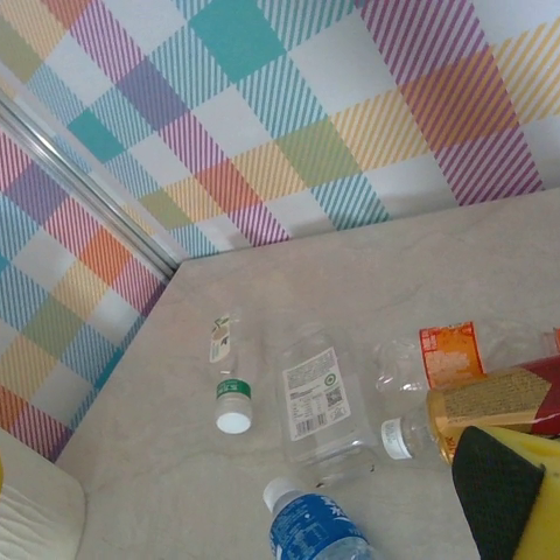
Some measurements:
<question>If I slice the image with a vertical cut through the gripper, which piece, right or left, would not contain the blue-labelled bottle near (319, 531)?</question>
<answer>left</answer>
<question>If pixel size alone were used to judge real size, would that method overestimate or underestimate the blue-labelled bottle near (319, 531) relative to the green-capped bottle near (231, 397)?</question>
<answer>overestimate</answer>
<question>If a text caption were centered exactly between the blue-labelled bottle near (319, 531) and the green-capped bottle near (231, 397), on which side of the caption would the blue-labelled bottle near (319, 531) be: right or left?</question>
<answer>right</answer>
<question>Moving at the same steady speed straight from the camera, which could the gripper reach first, the blue-labelled bottle near (319, 531) or the green-capped bottle near (231, 397)?</question>
<answer>the blue-labelled bottle</answer>
